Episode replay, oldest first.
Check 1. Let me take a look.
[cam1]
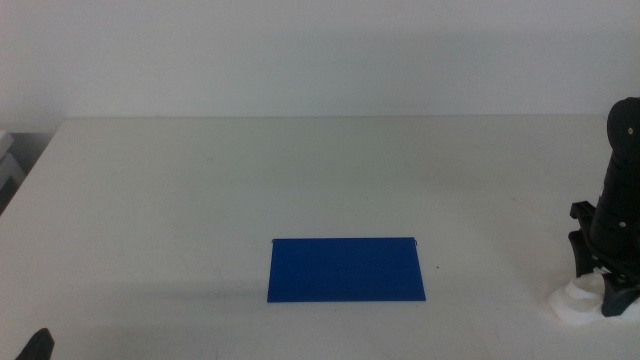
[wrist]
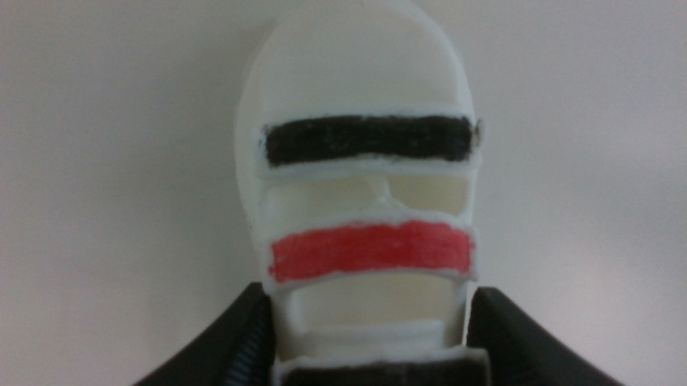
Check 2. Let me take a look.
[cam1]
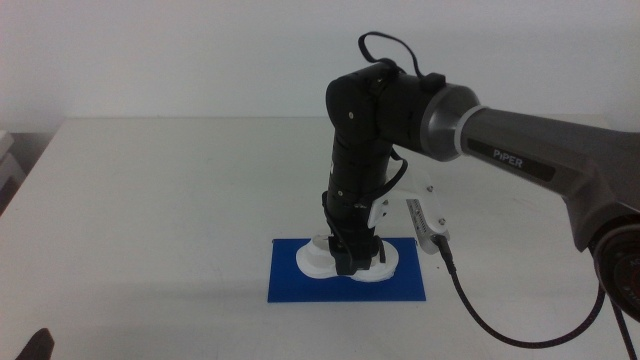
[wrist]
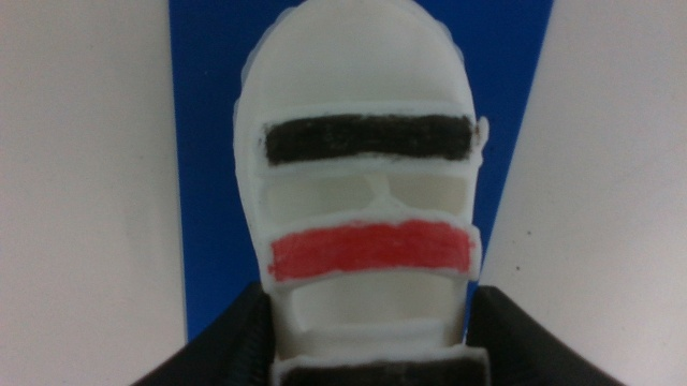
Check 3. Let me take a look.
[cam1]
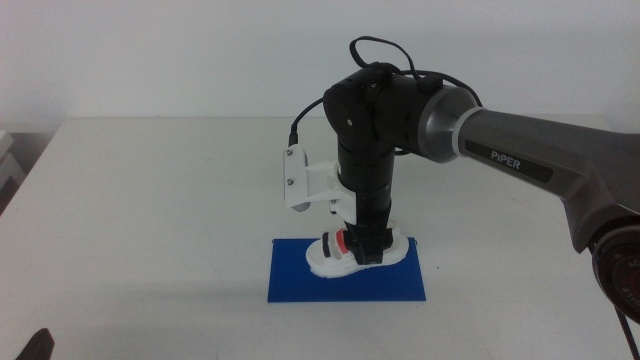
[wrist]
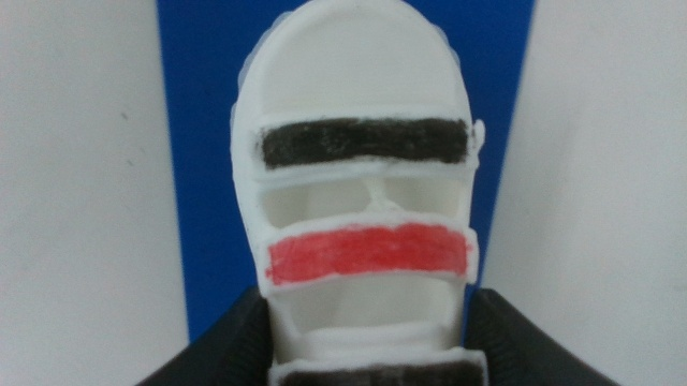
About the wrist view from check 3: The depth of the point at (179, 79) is 5.6 inches.
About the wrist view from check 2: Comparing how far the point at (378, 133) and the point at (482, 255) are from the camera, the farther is the point at (482, 255).
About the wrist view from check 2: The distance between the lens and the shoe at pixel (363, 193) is 4.2 inches.
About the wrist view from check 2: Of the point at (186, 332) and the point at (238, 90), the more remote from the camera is the point at (186, 332).
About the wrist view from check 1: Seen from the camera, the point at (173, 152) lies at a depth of 5.4 inches.
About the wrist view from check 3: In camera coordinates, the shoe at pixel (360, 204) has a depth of 4.1 inches.
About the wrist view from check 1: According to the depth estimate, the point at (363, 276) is 3.7 inches from the camera.
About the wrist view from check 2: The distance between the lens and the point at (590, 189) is 6.4 inches.
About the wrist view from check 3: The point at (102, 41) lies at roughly 5.5 inches from the camera.
